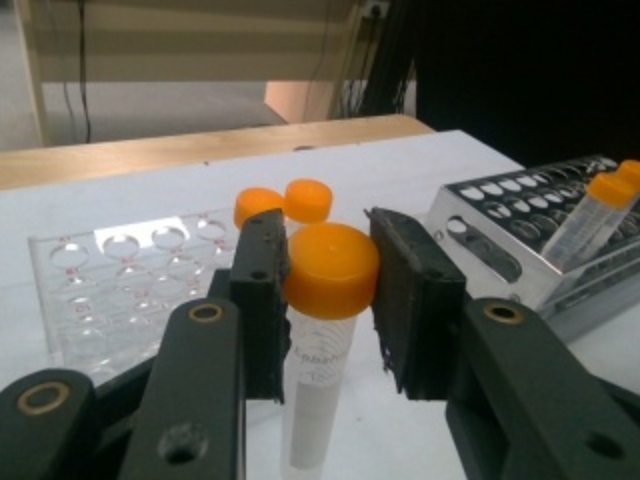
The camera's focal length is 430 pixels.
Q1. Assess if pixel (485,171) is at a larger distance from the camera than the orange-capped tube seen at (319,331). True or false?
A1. true

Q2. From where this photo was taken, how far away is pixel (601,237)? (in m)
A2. Somewhere near 0.306 metres.

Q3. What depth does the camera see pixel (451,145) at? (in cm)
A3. It's roughly 59.3 centimetres from the lens.

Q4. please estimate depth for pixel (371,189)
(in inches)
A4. Depth: 17.8 inches.

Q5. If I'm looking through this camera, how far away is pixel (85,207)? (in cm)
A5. 32.8 centimetres, roughly.

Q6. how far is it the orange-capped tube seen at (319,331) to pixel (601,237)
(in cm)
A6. The distance is about 27.9 centimetres.

